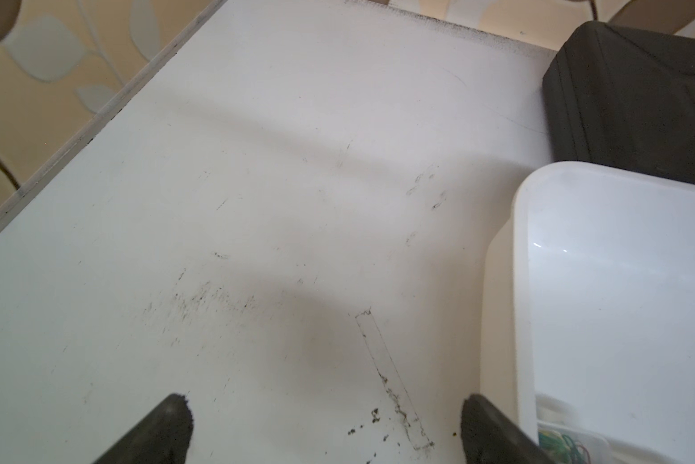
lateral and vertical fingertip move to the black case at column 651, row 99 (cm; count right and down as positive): (25.3, -7.5)
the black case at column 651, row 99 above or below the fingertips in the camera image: above
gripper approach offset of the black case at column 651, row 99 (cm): 19.3
